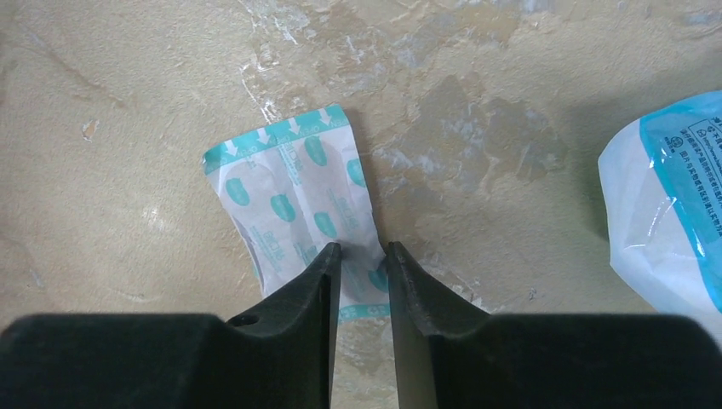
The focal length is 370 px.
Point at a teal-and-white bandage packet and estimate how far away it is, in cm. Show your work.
Pixel: (284, 174)
Edges: (245, 241), (370, 207)
Apparent size = √((370 - 245)² + (241 - 207)²) = 130 px
Real size ≈ 5.4 cm
Distance from the camera = focal length · real size / apparent size = 370 · 5.4 / 130 = 15.4 cm
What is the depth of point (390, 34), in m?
0.132
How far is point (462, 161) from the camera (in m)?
0.143
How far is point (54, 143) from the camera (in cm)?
14.5
